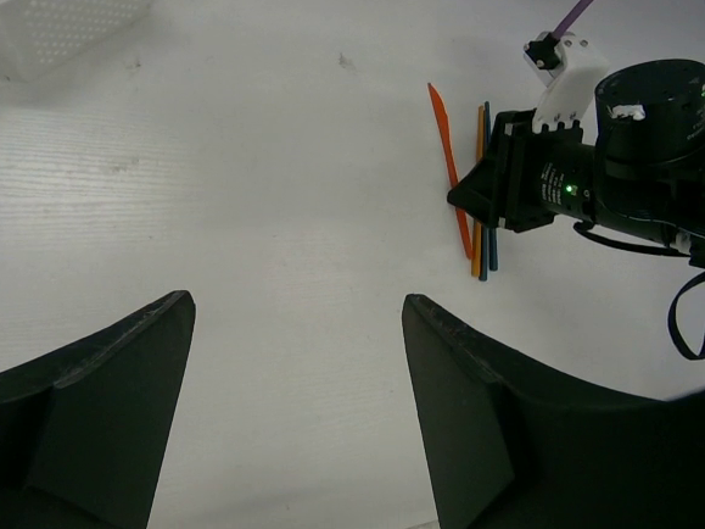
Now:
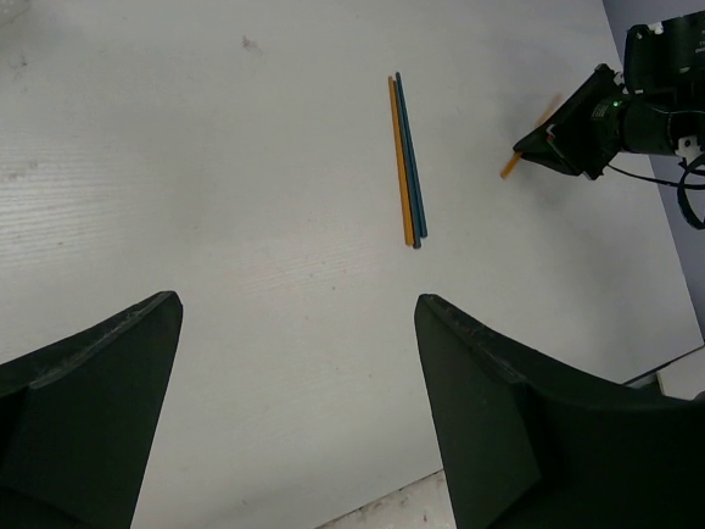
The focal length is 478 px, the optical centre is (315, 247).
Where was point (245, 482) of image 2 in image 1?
[291, 488]
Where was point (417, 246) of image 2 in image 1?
[485, 279]
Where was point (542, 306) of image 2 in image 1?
[606, 356]
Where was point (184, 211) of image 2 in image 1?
[266, 219]
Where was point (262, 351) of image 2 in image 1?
[322, 364]
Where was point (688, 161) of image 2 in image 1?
moved
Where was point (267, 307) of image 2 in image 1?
[332, 322]
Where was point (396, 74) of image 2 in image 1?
[485, 104]
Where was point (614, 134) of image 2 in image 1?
moved
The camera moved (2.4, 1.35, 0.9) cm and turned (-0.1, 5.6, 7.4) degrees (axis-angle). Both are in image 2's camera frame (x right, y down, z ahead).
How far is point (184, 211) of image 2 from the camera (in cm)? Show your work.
Same point in image 1: (266, 219)
Lens distortion: small
Corrected for the turn = (266, 219) rotated by (0.1, -5.6, -7.4) degrees = (215, 227)
Disparity in x = 215 − 184 = 31 px
Pixels from centre = 215 − 315 = -100 px
Depth = (focal length × move right − pixels from centre × move ahead) ÷ disparity = (478 × 2.4 − (-100) × 0.9) ÷ 31 = (1147.2 − (-90)) ÷ 31 = 1237.2 ÷ 31 = 39.9 cm
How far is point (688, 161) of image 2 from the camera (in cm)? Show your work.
Same point in image 1: it moved, so can't triangulate
Estimated depth ≈ 39.9 cm
